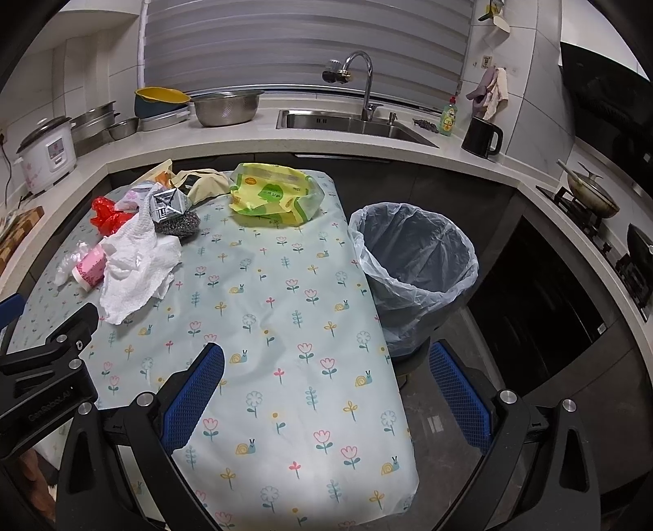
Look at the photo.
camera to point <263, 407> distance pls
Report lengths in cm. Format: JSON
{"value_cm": 21.8}

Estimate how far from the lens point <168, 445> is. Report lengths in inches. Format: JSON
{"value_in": 2.1}

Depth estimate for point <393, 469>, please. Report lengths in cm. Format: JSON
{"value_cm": 18.2}

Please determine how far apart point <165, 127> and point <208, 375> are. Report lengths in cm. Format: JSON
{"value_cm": 113.5}

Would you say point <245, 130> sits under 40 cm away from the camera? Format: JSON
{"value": false}

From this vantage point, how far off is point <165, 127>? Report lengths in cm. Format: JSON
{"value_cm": 76.3}

